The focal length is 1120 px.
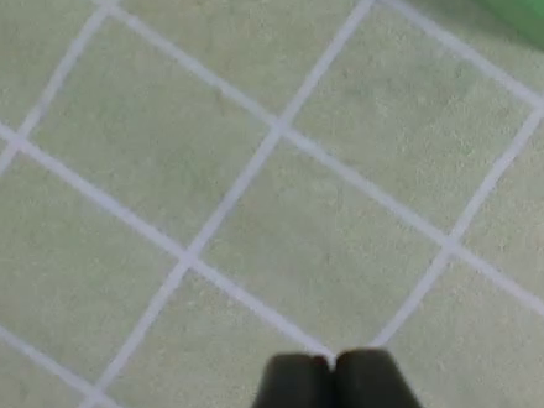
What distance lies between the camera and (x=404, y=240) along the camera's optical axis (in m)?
0.27

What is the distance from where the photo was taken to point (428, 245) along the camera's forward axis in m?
0.27

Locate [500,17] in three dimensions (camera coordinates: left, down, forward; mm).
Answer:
(-53, -43, 258)

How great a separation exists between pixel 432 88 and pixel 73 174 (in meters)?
0.09

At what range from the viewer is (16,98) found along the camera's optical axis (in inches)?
10.29

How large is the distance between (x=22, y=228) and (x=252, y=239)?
0.05m

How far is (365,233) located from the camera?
267 millimetres

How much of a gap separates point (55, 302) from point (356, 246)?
0.07m

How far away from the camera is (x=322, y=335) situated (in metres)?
0.27

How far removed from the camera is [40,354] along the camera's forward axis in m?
0.27

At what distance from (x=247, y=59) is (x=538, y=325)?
94 millimetres

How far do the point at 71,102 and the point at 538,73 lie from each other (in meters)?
0.11

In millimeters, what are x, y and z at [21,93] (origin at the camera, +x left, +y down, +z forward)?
(58, -26, 261)

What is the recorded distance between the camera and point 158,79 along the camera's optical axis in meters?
0.26

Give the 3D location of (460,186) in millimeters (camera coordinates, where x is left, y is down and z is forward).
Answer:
(-45, -4, 267)

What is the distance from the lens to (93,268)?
26.6cm

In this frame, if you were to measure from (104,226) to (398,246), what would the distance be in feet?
0.23

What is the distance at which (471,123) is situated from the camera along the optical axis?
265 mm
